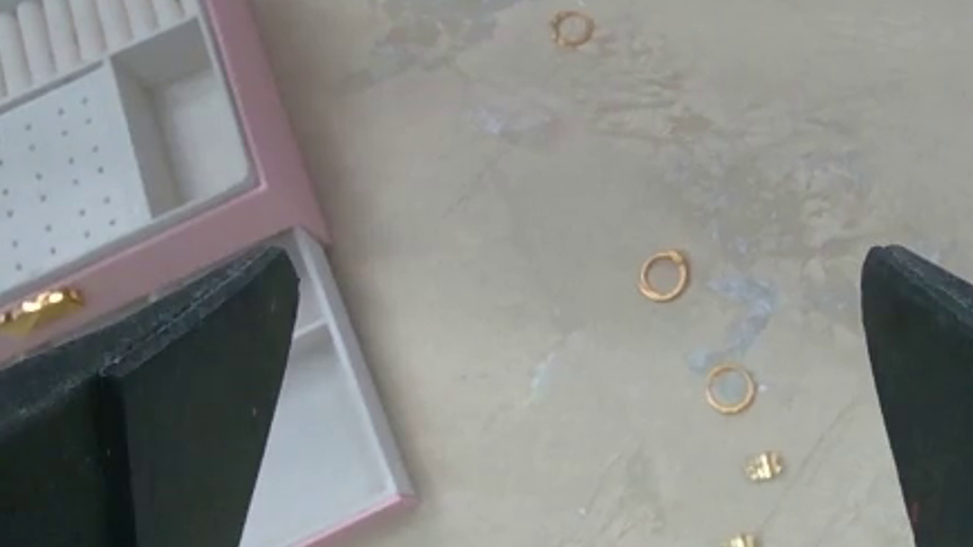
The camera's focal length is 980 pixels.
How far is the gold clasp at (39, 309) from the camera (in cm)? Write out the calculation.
Real span ≈ 3.7 cm
Endpoints: (0, 330), (78, 290)
Span in pixels = √((78 − 0)² + (330 − 290)²) = 88 px
Depth = focal length × real span / span in pixels = 980 × 3.7 / 88 = 41.2 cm
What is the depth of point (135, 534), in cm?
9.7
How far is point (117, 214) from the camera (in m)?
0.423
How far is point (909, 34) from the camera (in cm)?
49.2
